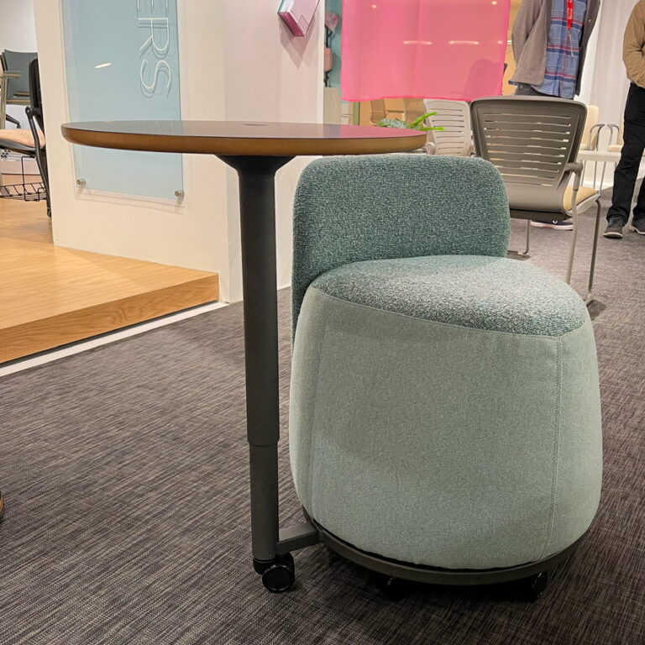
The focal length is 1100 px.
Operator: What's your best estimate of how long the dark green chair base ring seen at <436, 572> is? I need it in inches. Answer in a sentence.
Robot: At full length, the dark green chair base ring seen at <436, 572> measures close to 15.3 inches.
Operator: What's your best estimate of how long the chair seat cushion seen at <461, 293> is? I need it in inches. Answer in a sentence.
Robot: At full length, the chair seat cushion seen at <461, 293> measures close to 16.6 inches.
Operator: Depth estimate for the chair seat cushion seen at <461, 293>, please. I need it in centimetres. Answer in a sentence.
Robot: The distance between the lens and the chair seat cushion seen at <461, 293> is 171.1 centimetres.
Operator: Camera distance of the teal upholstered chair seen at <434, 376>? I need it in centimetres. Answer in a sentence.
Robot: The distance from the camera to the teal upholstered chair seen at <434, 376> is 168.3 centimetres.
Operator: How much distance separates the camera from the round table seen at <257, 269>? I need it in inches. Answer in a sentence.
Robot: In this image, the depth of the round table seen at <257, 269> is roughly 68.6 inches.
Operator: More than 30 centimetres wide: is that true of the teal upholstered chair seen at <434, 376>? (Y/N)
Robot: Y
